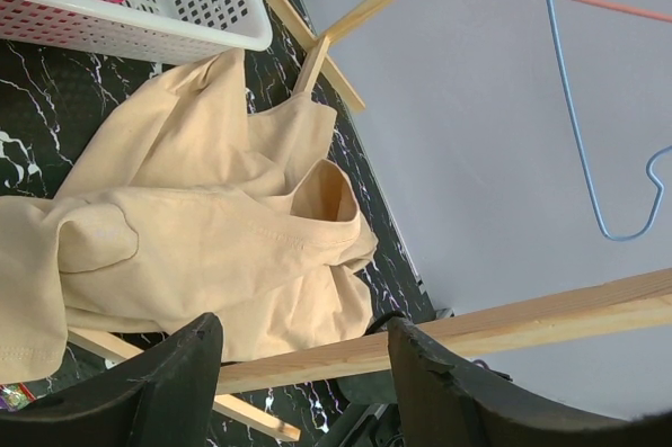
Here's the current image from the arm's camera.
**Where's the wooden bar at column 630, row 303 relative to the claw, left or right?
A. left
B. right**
B.

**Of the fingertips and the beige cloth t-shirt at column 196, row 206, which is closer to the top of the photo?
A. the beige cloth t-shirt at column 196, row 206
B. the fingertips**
A.

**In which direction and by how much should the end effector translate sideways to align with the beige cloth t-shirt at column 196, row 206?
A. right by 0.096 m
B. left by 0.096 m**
B.

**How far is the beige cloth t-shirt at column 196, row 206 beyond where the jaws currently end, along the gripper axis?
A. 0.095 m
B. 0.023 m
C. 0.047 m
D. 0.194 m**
D.

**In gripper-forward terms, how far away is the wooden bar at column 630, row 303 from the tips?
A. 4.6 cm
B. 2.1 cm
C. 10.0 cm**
B.

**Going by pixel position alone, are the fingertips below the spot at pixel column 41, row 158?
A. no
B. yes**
B.

